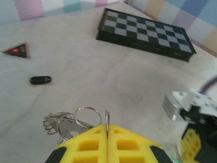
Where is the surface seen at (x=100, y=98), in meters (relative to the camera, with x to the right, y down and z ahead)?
(-0.015, 0.040, 0.322)

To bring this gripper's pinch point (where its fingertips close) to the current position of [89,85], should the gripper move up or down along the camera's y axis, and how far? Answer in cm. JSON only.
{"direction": "up", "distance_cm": 2.6}

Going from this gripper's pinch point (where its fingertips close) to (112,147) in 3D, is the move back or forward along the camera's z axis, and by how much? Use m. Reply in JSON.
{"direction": "back", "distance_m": 0.029}

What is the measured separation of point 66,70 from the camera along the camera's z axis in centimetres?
35.8

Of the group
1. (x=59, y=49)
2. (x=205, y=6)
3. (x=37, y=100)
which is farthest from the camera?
(x=205, y=6)

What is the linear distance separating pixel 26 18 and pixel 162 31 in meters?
0.511

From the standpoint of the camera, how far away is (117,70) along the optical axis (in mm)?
395

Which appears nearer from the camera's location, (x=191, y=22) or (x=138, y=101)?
(x=138, y=101)

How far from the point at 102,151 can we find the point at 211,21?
75.4 centimetres

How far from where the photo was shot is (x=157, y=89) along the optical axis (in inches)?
14.81

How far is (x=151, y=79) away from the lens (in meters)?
0.397

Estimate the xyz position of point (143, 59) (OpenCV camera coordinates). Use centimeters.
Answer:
(12.7, -7.7, 45.3)

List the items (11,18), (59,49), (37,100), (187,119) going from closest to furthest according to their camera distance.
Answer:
(187,119) < (37,100) < (59,49) < (11,18)

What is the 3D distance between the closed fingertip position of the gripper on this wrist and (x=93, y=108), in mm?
212

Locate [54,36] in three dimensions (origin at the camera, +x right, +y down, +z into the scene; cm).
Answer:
(-17.3, -14.9, 43.9)

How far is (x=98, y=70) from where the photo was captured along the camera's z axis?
1.242ft

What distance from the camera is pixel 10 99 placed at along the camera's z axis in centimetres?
27.9

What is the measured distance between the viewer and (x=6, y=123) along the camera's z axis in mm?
249

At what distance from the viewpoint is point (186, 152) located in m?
0.221

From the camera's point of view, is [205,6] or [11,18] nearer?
[11,18]

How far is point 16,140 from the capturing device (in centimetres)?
23.4

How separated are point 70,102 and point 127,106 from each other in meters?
0.137

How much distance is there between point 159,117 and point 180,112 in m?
0.152

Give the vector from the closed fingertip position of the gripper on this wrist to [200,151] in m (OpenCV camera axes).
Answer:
(0.136, 0.066, 0.099)

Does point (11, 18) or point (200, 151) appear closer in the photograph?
point (200, 151)

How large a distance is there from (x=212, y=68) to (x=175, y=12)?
1.127 ft

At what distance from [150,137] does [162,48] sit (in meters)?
0.312
